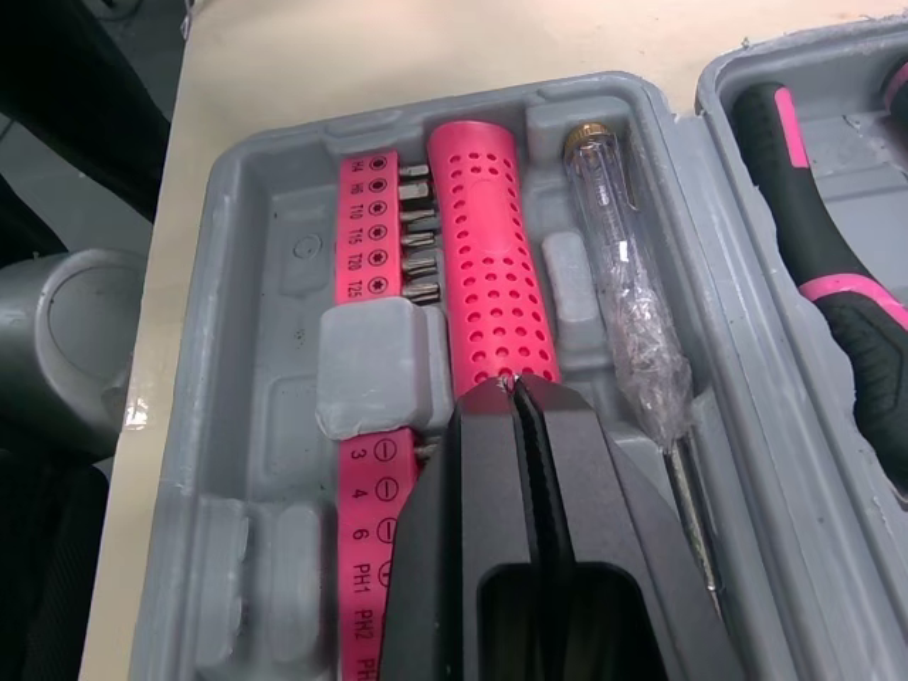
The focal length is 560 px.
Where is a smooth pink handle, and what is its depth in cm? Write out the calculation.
Position in the image: (497, 311)
Edge pixels: (445, 260), (528, 247)
Size in the image = √((528 - 445)² + (260 - 247)²) = 84 px
True size ≈ 1.9 cm
Distance = focal length × true size / size in the image = 560 × 1.9 / 84 = 12.7 cm
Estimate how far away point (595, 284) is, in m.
0.126
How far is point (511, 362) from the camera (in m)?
0.112
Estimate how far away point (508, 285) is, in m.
0.120
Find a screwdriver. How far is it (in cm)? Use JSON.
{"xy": [868, 322], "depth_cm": 10.6}
